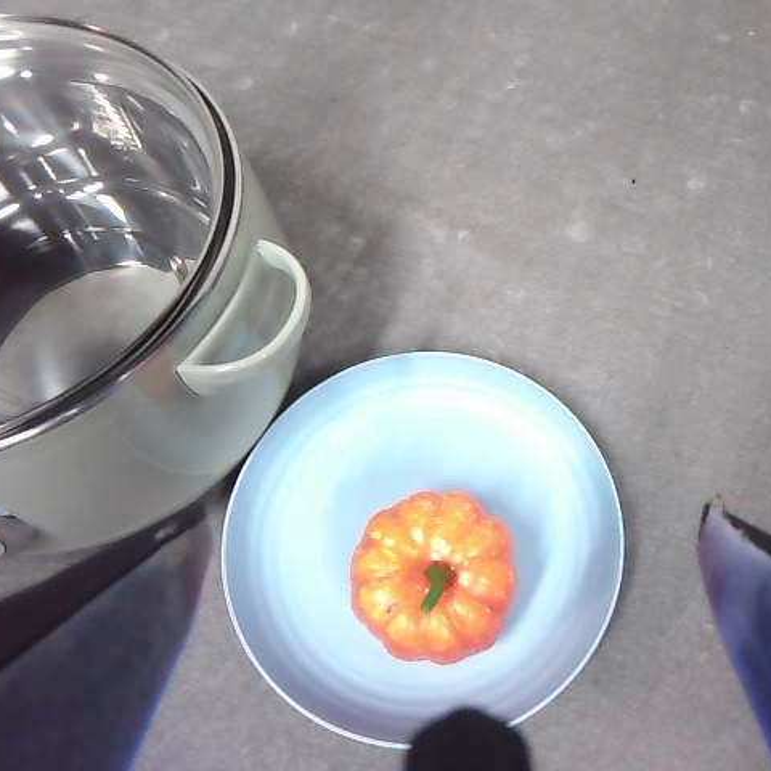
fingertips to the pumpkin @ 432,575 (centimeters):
19.4
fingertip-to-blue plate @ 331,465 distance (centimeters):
27.5
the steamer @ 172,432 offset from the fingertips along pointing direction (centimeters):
17.3
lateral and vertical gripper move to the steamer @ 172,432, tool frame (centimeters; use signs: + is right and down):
(-12.4, 6.3)
